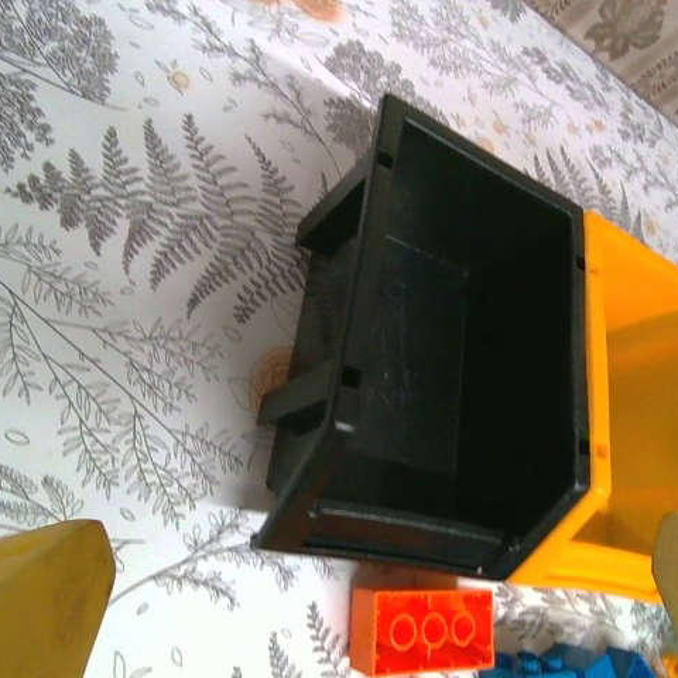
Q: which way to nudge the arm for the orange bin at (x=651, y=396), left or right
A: Right
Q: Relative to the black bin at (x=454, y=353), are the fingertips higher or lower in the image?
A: Lower
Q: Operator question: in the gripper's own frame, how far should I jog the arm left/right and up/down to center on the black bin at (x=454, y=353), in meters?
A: Right: 0.042 m, then down: 0.069 m
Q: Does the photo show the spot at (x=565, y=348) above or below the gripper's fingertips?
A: Above
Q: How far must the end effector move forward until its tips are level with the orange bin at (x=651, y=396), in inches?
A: Around 8.6 in
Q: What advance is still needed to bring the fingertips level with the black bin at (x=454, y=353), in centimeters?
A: Around 20.2 cm
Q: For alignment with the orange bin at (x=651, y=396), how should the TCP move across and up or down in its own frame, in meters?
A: Right: 0.169 m, then down: 0.106 m
